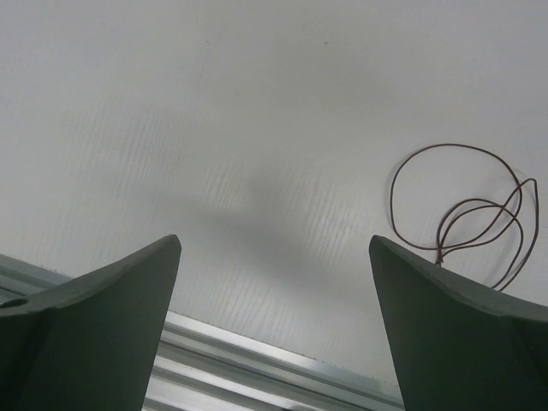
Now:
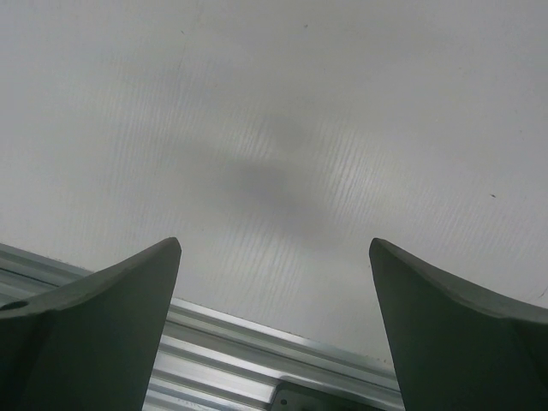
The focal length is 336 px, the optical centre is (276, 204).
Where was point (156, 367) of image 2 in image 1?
[151, 399]
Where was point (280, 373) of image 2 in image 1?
[291, 403]
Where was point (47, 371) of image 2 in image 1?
on the gripper
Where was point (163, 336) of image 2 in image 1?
[163, 361]
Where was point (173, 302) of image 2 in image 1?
[177, 322]
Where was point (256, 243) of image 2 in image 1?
[268, 258]
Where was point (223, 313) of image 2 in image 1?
[230, 335]
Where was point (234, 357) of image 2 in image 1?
[239, 385]
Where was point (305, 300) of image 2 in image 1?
[317, 320]
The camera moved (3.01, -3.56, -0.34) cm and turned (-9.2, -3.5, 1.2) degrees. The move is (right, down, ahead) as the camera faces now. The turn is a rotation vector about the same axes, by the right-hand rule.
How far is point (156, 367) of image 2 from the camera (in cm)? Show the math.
Same point in image 1: (151, 399)
Lens distortion: small
Without the rotation = (151, 399) rotated by (9.2, 3.5, -1.2) degrees = (185, 332)
Parallax in y = 332 - 367 = -35 px
Pixels from centre = 332 - 204 = 128 px
Depth = (focal length * move down - pixels from centre * move ahead) / parallax = (336 * (-3.56) - 128 * (-0.34)) / (-35) = (-1196.16 - (-43.52)) / (-35) = -1152.64 / (-35) = 32.9 cm
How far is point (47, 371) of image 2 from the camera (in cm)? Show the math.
Same point in image 1: it moves with the camera, so can't triangulate
Estimated depth: about 6.5 cm
